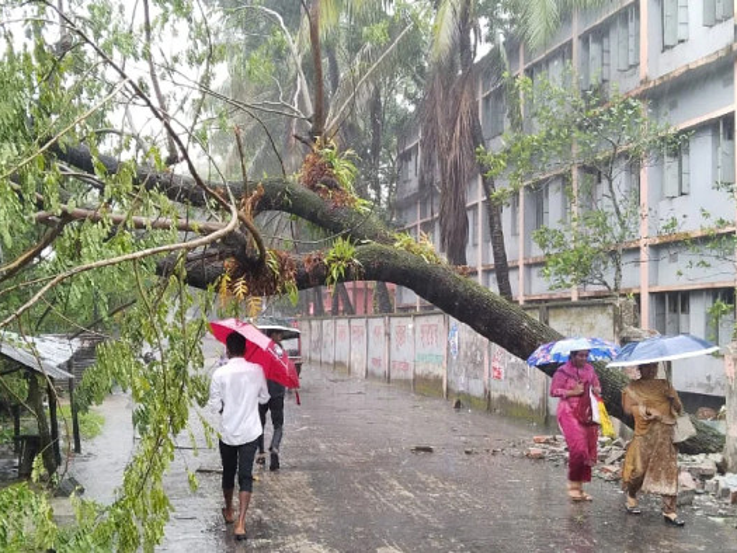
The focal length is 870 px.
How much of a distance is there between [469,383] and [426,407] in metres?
1.10

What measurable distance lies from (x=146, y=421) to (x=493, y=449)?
25.0ft

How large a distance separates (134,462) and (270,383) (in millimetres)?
5268

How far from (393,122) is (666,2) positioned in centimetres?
1488

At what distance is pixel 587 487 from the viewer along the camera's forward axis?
30.7 feet

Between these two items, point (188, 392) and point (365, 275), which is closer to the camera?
point (188, 392)

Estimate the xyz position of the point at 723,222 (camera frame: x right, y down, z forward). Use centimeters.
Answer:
(578, -88, 1426)

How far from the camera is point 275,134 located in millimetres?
31946

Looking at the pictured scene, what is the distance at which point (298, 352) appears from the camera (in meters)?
25.1

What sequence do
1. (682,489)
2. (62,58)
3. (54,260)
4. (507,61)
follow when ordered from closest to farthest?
(54,260)
(62,58)
(682,489)
(507,61)

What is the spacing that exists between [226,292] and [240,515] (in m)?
1.92

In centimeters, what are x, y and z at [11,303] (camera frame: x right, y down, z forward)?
(-338, 26, 811)

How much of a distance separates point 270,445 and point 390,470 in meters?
1.77

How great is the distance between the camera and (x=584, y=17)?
2180cm

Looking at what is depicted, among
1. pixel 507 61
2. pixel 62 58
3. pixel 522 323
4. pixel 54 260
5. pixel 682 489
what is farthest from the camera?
pixel 507 61

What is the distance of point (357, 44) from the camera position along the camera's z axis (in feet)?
80.4

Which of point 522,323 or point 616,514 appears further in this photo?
point 522,323

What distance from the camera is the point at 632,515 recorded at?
7.94 metres

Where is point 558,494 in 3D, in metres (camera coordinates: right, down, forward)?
(1.95, 2.25, 8.97)

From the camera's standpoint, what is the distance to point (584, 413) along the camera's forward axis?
8.56 m

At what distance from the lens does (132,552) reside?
192 inches

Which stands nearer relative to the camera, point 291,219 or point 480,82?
point 291,219

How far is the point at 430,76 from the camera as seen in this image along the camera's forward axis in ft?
71.4
